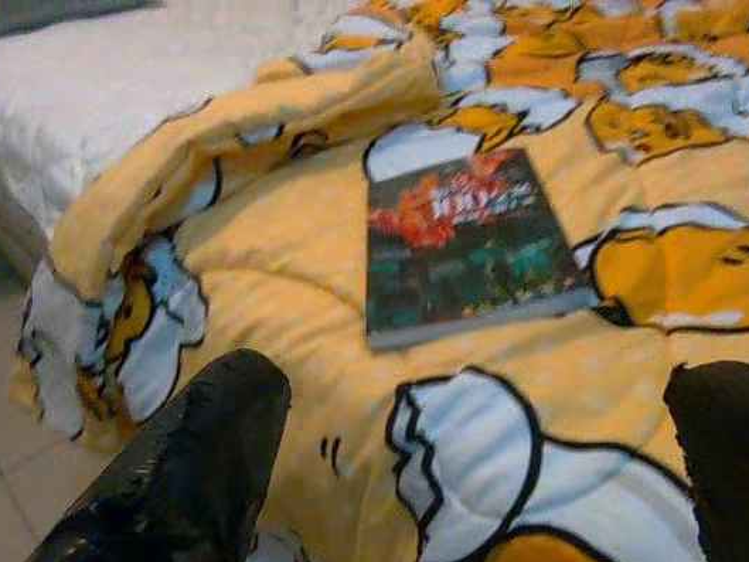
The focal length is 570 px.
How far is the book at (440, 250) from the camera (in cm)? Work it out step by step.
Actual size ≈ 13.4 cm
Endpoints: (369, 266), (560, 225)
Apparent size = √((560 - 369)² + (266 - 225)²) = 195 px
Depth = focal length × actual size / apparent size = 570 × 13.4 / 195 = 39.2 cm
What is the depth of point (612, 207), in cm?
41.0
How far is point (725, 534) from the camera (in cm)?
8.5
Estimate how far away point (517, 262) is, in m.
0.37
